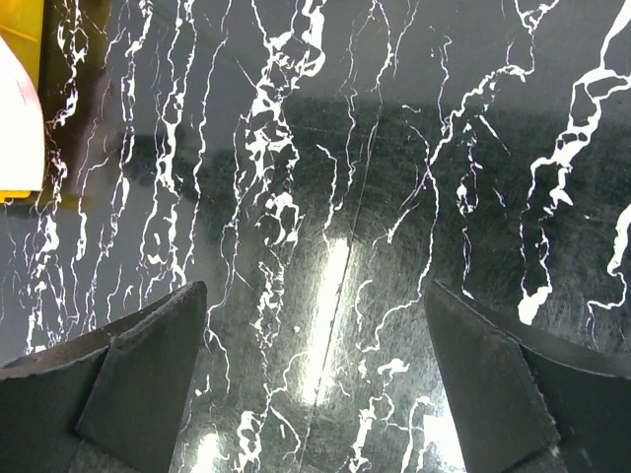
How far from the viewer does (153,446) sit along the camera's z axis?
0.102m

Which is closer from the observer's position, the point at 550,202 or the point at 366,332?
the point at 550,202

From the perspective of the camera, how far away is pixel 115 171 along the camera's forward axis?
15.27 inches

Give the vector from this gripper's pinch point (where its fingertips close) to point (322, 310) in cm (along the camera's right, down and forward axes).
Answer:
(0.4, 3.5, 15.1)

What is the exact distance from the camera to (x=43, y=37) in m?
0.427

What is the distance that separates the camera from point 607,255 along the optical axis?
224 mm

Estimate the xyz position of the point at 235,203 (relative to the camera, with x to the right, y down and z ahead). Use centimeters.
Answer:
(-7.2, -3.2, 33.0)

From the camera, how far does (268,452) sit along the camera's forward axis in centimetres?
32.6

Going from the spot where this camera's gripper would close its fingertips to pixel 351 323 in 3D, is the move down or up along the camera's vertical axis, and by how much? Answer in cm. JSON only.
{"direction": "down", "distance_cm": 4.3}

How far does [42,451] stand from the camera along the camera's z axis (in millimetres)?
64

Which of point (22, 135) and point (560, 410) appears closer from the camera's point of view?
point (560, 410)

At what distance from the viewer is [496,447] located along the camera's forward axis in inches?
3.60

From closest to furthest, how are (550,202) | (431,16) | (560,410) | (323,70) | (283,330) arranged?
1. (560,410)
2. (550,202)
3. (431,16)
4. (323,70)
5. (283,330)

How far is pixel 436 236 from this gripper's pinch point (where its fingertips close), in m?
0.142

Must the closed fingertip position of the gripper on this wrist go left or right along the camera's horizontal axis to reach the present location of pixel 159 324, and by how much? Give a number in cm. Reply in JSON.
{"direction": "left", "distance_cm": 4.2}

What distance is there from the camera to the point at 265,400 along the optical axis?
325 mm

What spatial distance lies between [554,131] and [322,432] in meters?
0.269

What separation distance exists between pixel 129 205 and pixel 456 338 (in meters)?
0.357

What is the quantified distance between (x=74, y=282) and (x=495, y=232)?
1.391 feet

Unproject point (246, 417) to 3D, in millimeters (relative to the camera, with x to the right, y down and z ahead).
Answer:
(-63, 154, 334)

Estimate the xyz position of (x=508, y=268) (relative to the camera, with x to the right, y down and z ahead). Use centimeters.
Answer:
(12.1, 1.8, 24.6)

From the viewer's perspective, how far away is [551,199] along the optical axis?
235 millimetres

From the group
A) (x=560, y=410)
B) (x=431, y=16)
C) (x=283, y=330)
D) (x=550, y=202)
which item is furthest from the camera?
(x=283, y=330)

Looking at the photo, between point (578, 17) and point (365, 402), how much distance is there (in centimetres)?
28.7

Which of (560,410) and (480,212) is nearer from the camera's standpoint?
(560,410)

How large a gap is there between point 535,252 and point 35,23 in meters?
0.532

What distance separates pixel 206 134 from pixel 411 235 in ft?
0.655
